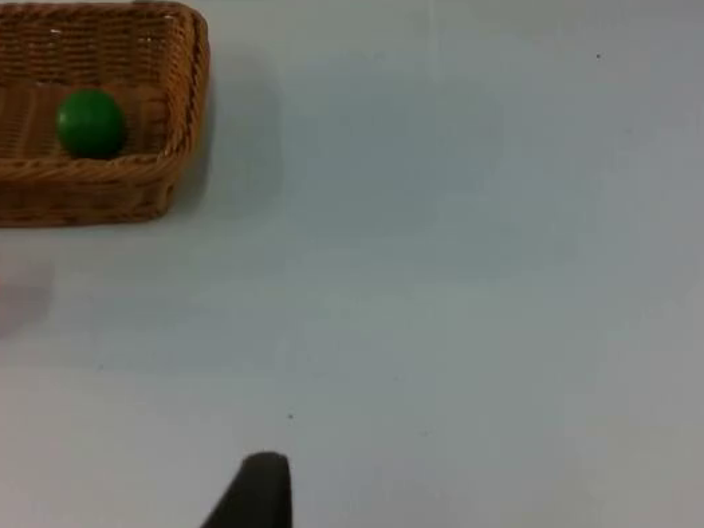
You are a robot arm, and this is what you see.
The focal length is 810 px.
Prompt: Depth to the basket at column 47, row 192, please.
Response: About 49.6 cm

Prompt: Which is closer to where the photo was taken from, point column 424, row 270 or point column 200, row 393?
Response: Point column 200, row 393

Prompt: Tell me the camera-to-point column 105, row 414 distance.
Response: About 44.4 cm

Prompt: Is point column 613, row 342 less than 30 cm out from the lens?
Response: No

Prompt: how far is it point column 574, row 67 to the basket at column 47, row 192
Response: About 42.5 cm

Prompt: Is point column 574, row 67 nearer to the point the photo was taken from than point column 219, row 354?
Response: No

